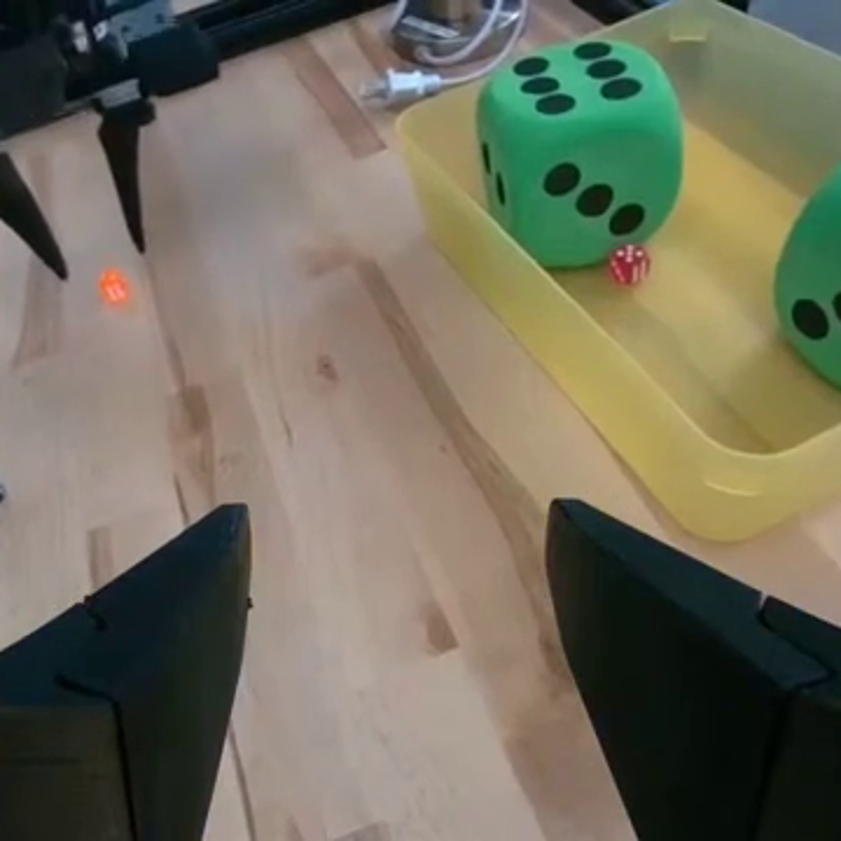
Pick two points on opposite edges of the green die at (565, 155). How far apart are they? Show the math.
True size: about 8.6 cm
Edges: (484, 166), (681, 140)
Apparent size = sqrt((681 - 484)^2 + (166 - 140)^2) = 199 px
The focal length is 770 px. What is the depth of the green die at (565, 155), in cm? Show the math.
Distance from the camera = focal length * true size / apparent size = 770 * 8.6 / 199 = 33.3 cm
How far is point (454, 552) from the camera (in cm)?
29.6
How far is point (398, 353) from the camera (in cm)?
36.9
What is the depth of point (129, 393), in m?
0.388
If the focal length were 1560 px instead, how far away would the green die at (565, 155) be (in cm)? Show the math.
Distance from the camera = focal length * true size / apparent size = 1560 * 8.6 / 199 = 67.4 cm
